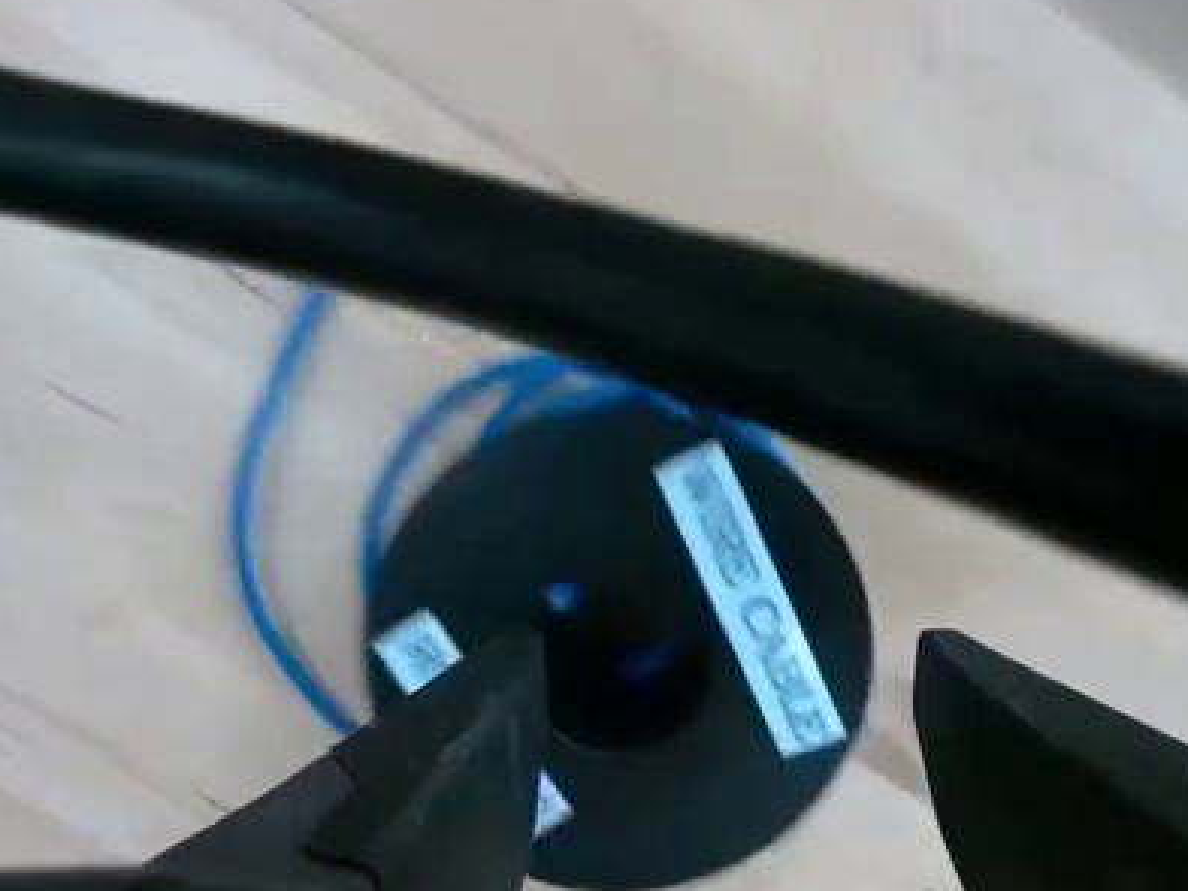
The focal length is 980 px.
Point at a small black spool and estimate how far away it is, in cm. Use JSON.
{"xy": [542, 524], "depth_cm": 13.6}
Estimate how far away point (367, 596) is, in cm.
15.8
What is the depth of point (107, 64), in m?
0.145
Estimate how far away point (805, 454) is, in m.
0.153
